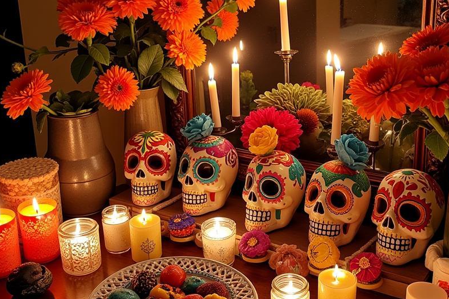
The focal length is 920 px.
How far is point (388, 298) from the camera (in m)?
1.349
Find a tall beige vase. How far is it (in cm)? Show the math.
Pixel: (82, 163)
Edge pixels: (71, 116), (92, 213)
Size in pixels = √((92 - 71)² + (213 - 116)²) = 99 px
True size ≈ 17.0 cm
Distance = focal length × true size / size in pixels = 920 × 17.0 / 99 = 158.0 cm
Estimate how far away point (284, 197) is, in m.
1.449
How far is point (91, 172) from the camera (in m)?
1.581
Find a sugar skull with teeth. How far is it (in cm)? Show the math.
Pixel: (406, 215)
Edge pixels: (394, 264), (416, 170)
Size in pixels = √((416 - 394)² + (264 - 170)²) = 97 px
True size ≈ 14.1 cm
Distance = focal length × true size / size in pixels = 920 × 14.1 / 97 = 133.7 cm
